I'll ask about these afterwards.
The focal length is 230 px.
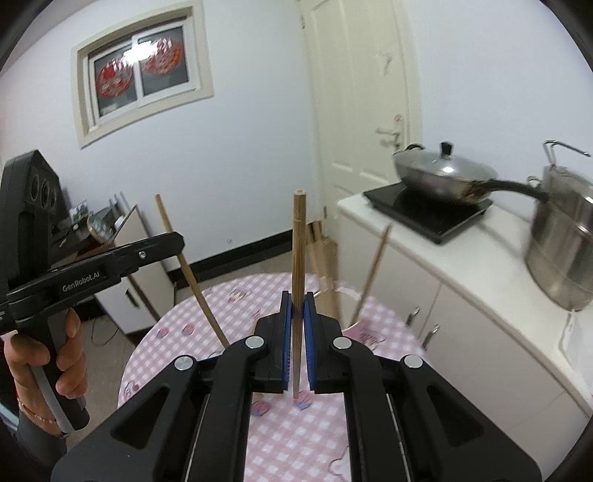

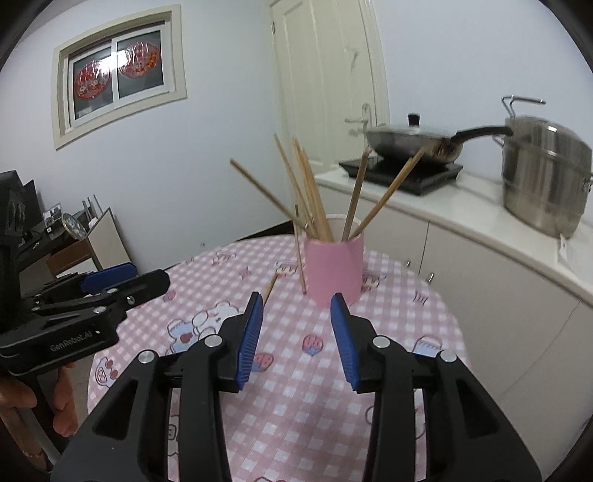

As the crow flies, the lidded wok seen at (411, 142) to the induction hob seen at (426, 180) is 10.9 cm.
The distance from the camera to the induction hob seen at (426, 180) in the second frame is 45.8 cm.
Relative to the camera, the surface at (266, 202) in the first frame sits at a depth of 175.5 cm.
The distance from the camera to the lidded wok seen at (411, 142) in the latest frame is 48.4 cm.
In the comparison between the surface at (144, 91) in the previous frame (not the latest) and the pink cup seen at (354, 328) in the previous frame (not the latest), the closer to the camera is the pink cup seen at (354, 328) in the previous frame (not the latest).
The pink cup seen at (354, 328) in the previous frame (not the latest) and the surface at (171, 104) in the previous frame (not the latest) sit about 161.2 cm from each other.
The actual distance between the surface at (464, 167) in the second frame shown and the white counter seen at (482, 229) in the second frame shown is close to 52.7 cm.
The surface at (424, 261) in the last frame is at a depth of 45.4 cm.
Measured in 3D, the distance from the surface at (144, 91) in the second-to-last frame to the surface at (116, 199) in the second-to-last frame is 79.6 cm.
